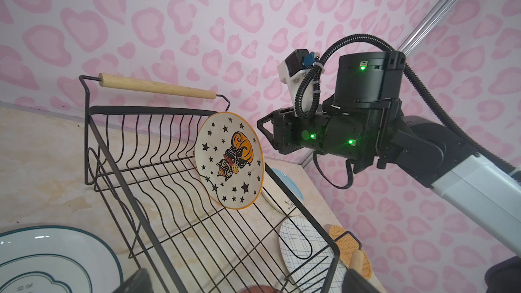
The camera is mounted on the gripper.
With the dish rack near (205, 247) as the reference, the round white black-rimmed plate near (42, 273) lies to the left in the picture.
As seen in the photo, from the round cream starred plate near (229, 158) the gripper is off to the right.
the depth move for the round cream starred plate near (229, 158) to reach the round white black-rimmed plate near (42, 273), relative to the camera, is closer
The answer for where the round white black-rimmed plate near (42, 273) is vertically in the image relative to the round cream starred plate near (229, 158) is down.
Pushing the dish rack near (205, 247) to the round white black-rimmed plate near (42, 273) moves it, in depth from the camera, closer
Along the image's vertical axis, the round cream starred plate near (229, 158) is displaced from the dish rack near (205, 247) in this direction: up.
